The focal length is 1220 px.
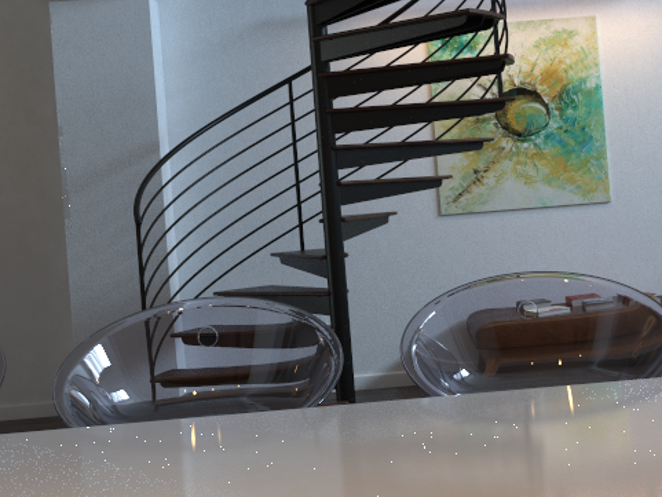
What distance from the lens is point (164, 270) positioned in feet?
24.8

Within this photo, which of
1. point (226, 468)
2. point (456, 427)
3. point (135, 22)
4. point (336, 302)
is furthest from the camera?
point (135, 22)

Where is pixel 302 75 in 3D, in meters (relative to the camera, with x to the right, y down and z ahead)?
(-0.17, -1.03, 7.24)

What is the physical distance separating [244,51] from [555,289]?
219 inches

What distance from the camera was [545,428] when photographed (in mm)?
1661

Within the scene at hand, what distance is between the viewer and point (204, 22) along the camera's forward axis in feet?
25.5

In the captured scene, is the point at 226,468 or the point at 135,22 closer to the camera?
the point at 226,468

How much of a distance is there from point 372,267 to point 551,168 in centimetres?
131

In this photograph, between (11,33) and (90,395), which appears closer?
(90,395)

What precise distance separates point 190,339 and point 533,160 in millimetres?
5456

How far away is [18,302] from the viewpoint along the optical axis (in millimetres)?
7914

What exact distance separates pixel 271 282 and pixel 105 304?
1.02 meters

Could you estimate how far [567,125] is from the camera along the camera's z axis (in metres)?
7.68

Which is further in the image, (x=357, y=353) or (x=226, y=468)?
(x=357, y=353)

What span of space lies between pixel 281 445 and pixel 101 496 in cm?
29

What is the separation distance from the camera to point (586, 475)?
138 centimetres

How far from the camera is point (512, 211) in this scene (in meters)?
7.73

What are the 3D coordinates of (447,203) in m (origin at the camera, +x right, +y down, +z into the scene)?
(0.74, -0.29, 7.74)

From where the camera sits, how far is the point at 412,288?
25.5 ft

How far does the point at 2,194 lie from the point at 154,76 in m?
1.27

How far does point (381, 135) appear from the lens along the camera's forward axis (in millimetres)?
7753

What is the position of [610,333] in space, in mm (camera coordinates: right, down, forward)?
(554, 170, 2400)

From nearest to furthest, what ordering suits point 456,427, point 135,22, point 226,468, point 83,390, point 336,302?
1. point 226,468
2. point 456,427
3. point 83,390
4. point 336,302
5. point 135,22
